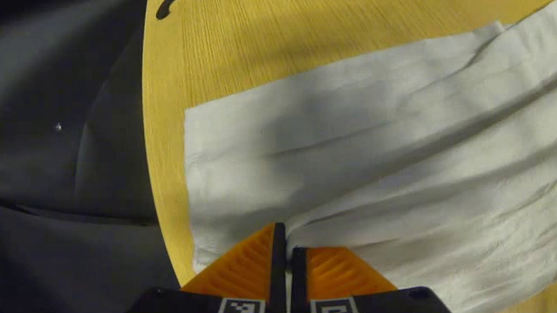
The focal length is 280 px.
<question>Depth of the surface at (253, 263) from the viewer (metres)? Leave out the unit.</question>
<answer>0.113</answer>
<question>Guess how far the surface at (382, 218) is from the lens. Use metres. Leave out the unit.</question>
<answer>0.142</answer>
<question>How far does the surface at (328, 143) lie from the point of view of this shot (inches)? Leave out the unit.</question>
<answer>6.9</answer>
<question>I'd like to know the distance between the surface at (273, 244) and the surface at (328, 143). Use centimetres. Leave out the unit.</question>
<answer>8.2</answer>
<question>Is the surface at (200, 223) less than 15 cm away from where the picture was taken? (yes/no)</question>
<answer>no</answer>
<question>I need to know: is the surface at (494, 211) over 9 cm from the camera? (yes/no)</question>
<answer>yes</answer>
